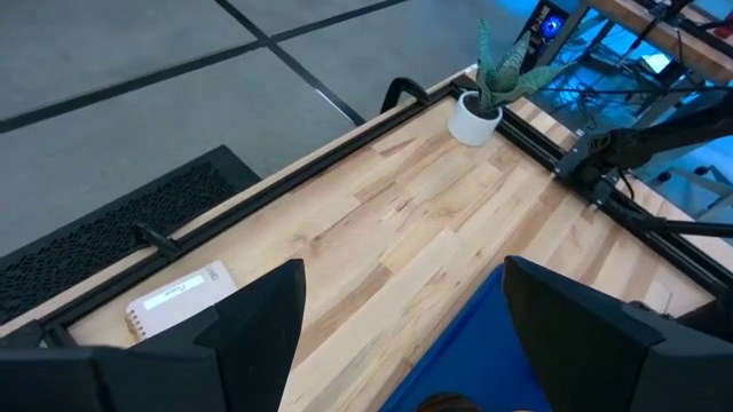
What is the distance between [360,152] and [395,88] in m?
0.221

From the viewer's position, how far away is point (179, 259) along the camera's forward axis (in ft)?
1.738

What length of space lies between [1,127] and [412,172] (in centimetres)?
184.8

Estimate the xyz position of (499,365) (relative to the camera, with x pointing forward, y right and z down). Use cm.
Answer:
(55.3, 19.4, 23.4)

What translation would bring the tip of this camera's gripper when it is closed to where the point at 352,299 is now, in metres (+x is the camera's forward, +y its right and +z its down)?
(0.450, -0.037, 0.116)

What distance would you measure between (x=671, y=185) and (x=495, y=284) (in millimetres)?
2530

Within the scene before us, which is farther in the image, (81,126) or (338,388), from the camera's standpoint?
(81,126)

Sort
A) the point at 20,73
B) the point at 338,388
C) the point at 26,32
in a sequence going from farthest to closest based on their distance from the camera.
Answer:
the point at 26,32, the point at 20,73, the point at 338,388

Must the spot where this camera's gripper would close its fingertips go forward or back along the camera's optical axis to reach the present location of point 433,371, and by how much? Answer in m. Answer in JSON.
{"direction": "forward", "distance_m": 0.413}

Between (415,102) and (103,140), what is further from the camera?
(103,140)

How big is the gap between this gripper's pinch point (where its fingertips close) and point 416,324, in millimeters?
481

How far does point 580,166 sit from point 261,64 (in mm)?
1908

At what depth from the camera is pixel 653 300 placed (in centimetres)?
70.3

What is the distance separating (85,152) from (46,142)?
15.9cm

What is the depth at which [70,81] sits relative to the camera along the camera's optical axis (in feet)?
5.808

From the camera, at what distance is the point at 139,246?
52.3cm

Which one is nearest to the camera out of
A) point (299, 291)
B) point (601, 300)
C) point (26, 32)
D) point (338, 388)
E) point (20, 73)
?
point (601, 300)

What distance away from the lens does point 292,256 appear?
57.5 cm

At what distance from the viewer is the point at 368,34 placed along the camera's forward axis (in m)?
2.631

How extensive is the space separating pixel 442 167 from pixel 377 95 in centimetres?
161.9

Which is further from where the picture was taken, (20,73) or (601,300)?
(20,73)

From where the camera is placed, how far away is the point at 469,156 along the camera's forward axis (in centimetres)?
81.1

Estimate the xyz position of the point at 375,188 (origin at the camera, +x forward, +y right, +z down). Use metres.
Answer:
(0.692, 0.009, -0.039)

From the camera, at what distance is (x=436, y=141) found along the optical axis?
2.667 ft

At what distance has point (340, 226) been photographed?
627 mm

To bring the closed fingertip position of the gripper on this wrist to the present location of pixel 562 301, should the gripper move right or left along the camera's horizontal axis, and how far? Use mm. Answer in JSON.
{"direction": "right", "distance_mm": 31}

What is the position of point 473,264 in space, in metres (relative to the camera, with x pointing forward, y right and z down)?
(0.649, 0.181, 0.097)
